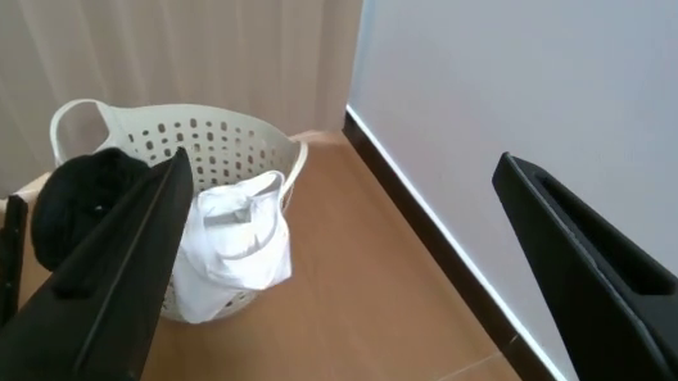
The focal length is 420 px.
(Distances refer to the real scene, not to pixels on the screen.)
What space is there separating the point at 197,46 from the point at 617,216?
3.002 feet

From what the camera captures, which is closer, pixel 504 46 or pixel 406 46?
pixel 504 46

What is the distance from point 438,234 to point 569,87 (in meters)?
0.478

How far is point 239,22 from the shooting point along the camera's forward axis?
993 millimetres

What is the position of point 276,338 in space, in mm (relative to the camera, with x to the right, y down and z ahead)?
(-133, 311, 876)

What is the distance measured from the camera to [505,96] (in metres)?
0.761

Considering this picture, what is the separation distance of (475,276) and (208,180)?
2.156 ft

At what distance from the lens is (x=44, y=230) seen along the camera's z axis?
0.612 metres

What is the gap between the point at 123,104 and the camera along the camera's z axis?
1014 mm

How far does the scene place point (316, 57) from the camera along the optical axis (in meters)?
1.158

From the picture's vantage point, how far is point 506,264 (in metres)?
0.854

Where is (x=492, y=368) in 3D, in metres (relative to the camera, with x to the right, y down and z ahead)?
(0.317, 0.371, 0.887)

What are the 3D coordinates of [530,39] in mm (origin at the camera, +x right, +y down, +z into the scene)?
(307, -244, 685)

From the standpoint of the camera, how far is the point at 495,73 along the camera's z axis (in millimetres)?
770

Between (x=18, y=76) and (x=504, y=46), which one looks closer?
(x=504, y=46)

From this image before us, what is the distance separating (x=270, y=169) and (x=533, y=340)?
62.9 centimetres

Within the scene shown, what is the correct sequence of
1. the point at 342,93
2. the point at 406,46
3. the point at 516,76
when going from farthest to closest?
the point at 342,93 → the point at 406,46 → the point at 516,76

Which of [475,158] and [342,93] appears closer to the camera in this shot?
[475,158]

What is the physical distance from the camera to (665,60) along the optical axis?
526 millimetres

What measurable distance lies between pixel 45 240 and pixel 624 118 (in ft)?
2.800

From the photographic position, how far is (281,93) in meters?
1.190

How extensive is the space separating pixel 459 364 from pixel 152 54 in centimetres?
96.9

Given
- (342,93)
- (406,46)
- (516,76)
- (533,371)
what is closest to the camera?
(516,76)
